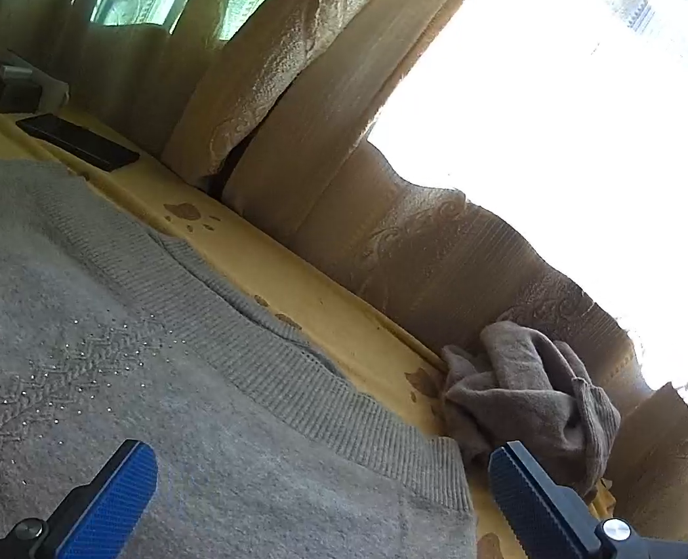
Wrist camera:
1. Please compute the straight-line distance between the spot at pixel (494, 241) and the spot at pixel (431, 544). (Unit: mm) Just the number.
305
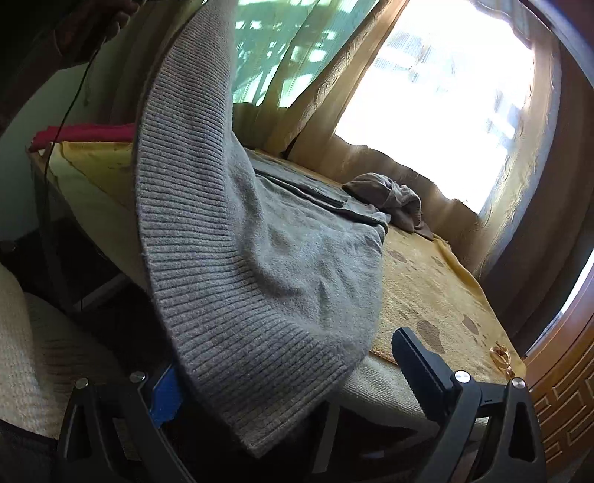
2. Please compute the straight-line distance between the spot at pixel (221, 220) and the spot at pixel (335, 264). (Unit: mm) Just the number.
115
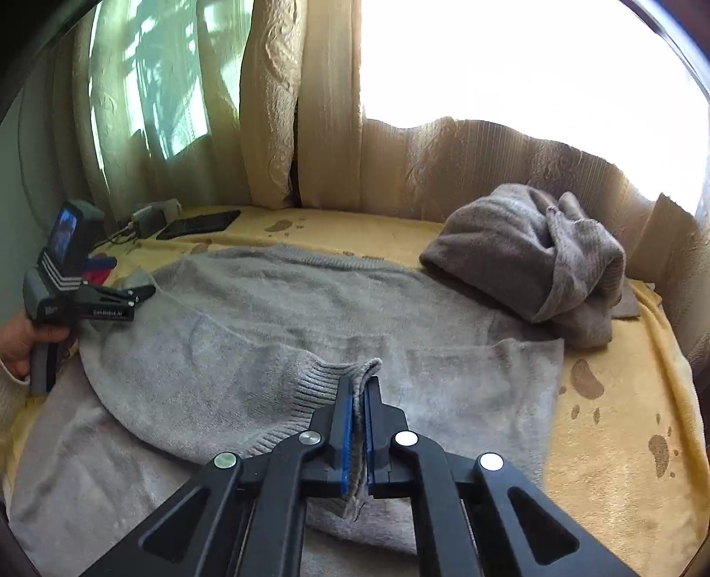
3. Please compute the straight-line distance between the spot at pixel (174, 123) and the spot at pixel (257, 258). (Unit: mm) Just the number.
414
